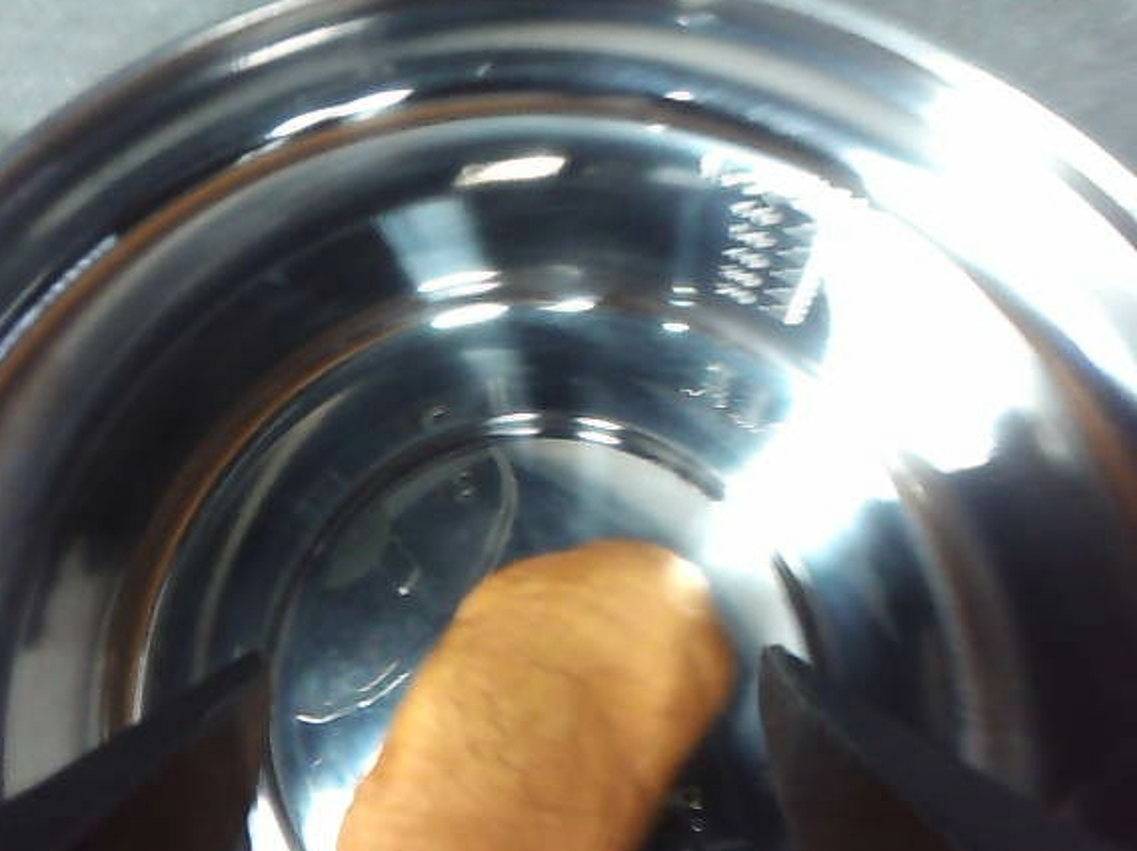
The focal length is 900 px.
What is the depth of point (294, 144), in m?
0.157
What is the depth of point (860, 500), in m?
0.189
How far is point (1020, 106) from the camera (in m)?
0.121
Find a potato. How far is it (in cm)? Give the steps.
Pixel: (574, 680)
Edge pixels: (412, 685), (648, 828)
Size in the image = sqrt((648 - 412)^2 + (828 - 685)^2) = 276 px
Physical size: about 4.6 cm
Depth = focal length * physical size / size in the image = 900 * 4.6 / 276 = 15.0 cm
